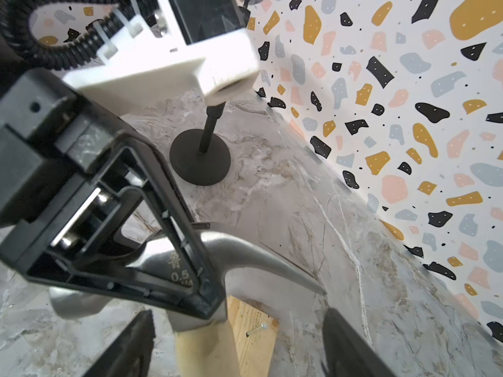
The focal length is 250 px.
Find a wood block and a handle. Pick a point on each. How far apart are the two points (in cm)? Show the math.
Wood block: at (255, 347), depth ≈ 30.7 cm
Handle: at (206, 350), depth ≈ 12.3 cm
Gap across the image ≈ 11.8 cm
Depth gap = 30.7 − 12.3 = 18.4 cm
Straight-line distance = √(gap across the image² + depth gap²) = √(11.8² + 18.4²) = 21.9 cm
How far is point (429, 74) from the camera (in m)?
0.402
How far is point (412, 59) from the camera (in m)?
0.410
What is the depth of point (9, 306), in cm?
28.4
